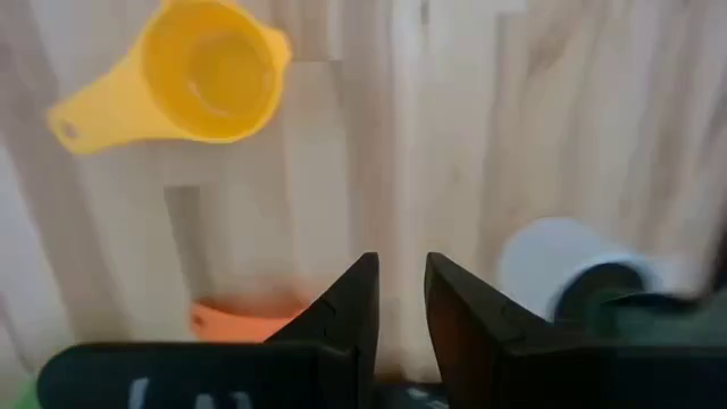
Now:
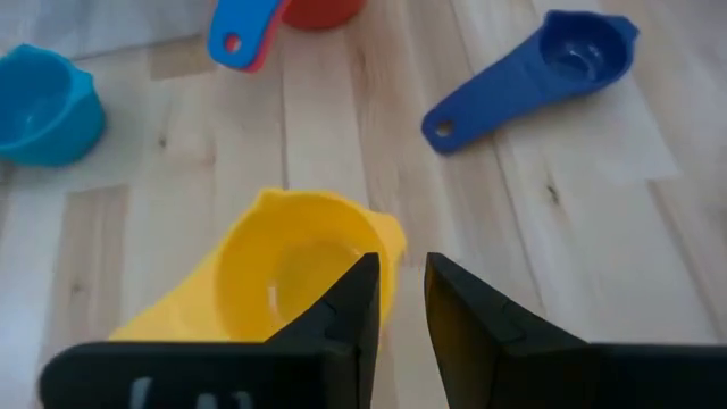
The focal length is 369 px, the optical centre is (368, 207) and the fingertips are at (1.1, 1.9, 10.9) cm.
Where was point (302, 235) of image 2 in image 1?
[208, 31]
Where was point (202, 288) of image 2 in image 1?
[133, 84]
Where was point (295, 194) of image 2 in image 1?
[198, 1]
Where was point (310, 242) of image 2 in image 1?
[216, 37]
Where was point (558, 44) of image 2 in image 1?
out of view
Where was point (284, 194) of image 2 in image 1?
[188, 0]
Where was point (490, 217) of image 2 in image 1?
[368, 20]
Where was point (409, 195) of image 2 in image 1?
out of view
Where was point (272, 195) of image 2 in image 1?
[178, 0]
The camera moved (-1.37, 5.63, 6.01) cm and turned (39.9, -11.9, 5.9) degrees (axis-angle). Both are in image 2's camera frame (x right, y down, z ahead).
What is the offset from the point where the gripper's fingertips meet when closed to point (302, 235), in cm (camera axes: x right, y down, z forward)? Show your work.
In image 1: (208, 31)
Lens distortion: small
Without the rotation = (208, 31) rotated by (-39.9, 11.9, -5.9) degrees = (299, 316)
Disparity in y = 316 - 235 = 81 px
Pixels from centre = 316 - 207 = 109 px
Depth = (focal length × move down - pixels from centre × move ahead) / disparity = (369 × 5.63 - 109 × 6.01) / 81 = (2077.47 - 655.09) / 81 = 1422.38 / 81 = 17.6 cm
Right of the camera = (x - centre x) × depth / focal length = (302 - 368) × 17.6 / 369 = -3.1 cm
Down from the camera = (y - centre y) × depth / focal length = (235 - 207) × 17.6 / 369 = 1.3 cm
Offset = (right, down, depth) - fingertips = (-3.1, 1.3, 17.6) - (1.1, 1.9, 10.9) = (-4.2, -0.6, 6.7) cm
Is that point where the fingertips would close? no
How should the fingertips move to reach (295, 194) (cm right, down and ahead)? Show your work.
In image 1: (198, 1)
Lens distortion: small
Without the rotation = (198, 1) rotated by (-39.9, 11.9, -5.9) degrees = (293, 293)
Disparity in y = 293 - 194 = 99 px
Pixels from centre = 293 - 207 = 86 px
Depth = (focal length × move down - pixels from centre × move ahead) / disparity = (369 × 5.63 - 86 × 6.01) / 99 = (2077.47 - 516.86) / 99 = 1560.61 / 99 = 15.8 cm
Right of the camera = (x - centre x) × depth / focal length = (295 - 368) × 15.8 / 369 = -3.1 cm
Down from the camera = (y - centre y) × depth / focal length = (194 - 207) × 15.8 / 369 = -0.6 cm
Offset = (right, down, depth) - fingertips = (-3.1, -0.6, 15.8) - (1.1, 1.9, 10.9) = (-4.2, -2.5, 4.9) cm
Is that point where the fingertips would close? no
